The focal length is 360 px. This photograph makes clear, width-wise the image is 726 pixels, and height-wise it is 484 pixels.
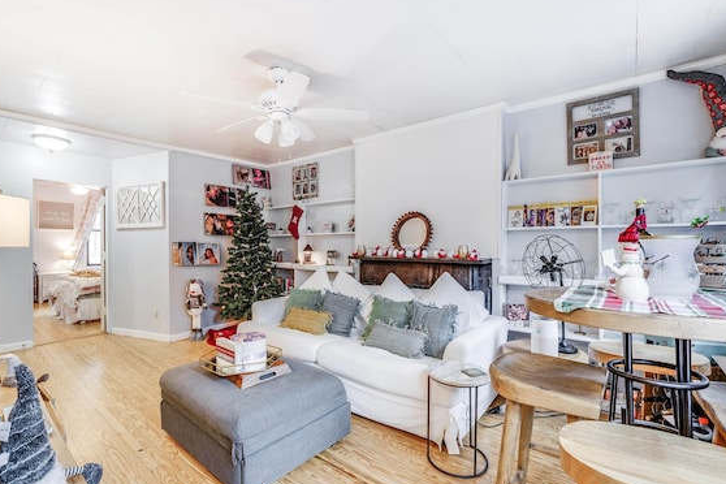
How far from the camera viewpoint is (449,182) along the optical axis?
3814 millimetres

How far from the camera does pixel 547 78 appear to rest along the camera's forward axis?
2987 millimetres

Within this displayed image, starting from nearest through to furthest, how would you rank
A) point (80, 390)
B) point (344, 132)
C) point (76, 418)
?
point (76, 418), point (80, 390), point (344, 132)

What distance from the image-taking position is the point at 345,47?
2427 mm

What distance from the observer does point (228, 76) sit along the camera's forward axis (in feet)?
9.08

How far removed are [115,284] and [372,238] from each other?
149 inches

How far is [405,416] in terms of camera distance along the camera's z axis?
236 centimetres

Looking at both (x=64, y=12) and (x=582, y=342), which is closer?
(x=64, y=12)

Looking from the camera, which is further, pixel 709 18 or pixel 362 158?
pixel 362 158

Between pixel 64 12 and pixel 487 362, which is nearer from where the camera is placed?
pixel 64 12

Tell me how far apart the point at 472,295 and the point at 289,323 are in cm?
165

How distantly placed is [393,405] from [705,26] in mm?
3133

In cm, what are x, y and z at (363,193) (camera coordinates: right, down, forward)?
(0, -61, 450)

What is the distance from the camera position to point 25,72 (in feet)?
8.67

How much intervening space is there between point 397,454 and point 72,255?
876cm

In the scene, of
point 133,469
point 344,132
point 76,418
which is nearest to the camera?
point 133,469

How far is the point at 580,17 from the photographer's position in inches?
86.2

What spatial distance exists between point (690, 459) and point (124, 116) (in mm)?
4533

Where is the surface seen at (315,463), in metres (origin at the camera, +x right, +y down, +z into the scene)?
(-0.28, 1.31, 2.07)

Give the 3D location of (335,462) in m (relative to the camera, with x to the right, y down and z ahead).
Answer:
(-0.17, 1.31, 2.07)

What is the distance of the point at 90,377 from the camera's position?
10.9 feet

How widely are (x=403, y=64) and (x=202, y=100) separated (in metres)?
1.84

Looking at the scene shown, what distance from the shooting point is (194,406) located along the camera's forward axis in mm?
1963
